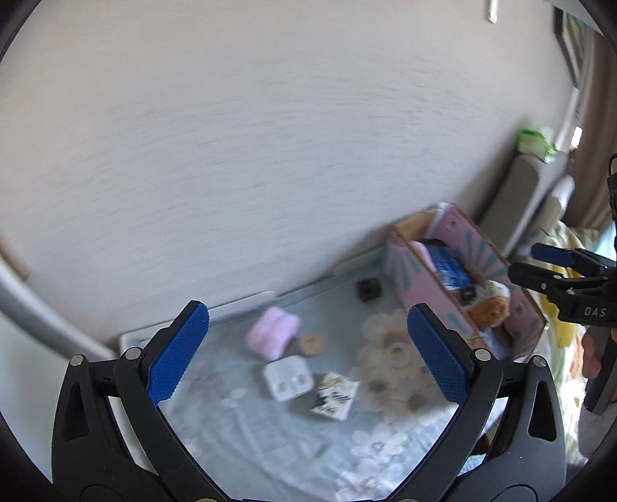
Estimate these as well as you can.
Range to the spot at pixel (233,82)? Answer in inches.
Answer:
about 5.1 inches
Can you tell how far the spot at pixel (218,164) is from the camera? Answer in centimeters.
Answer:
about 17.3 centimeters
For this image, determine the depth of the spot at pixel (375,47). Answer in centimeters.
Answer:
about 14.2 centimeters
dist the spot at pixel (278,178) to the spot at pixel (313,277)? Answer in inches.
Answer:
about 7.5 inches
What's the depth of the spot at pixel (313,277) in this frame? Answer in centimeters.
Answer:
about 36.0 centimeters
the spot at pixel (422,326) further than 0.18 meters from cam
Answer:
no
